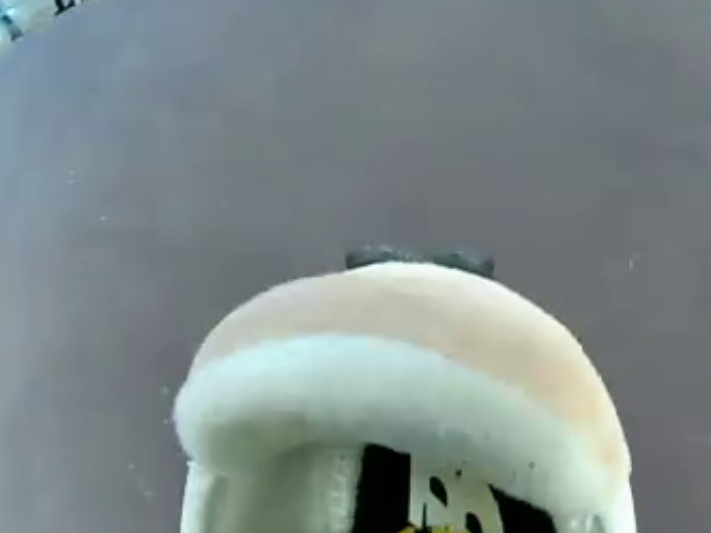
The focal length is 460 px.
### Checking: how far is the spot at pixel [157, 452] from my camera right now, in cm? Round it. Digits only.
16

### distance from the spot at pixel [157, 452] to the spot at pixel [546, 301], in cm? Round it. Digits only.
16

### Depth of the spot at pixel [572, 286] from the viewer, in cm? Round it. Digits only.
15

### which one is more distant the spot at pixel [546, 301] or the spot at pixel [374, 37]
spot at pixel [374, 37]

### Need depth of the spot at pixel [413, 33] from the camera. (Unit: cm) Round it. Digits only.
20

### Which is farther from the spot the photo was taken from, the spot at pixel [701, 529] or the spot at pixel [78, 467]?
spot at pixel [78, 467]

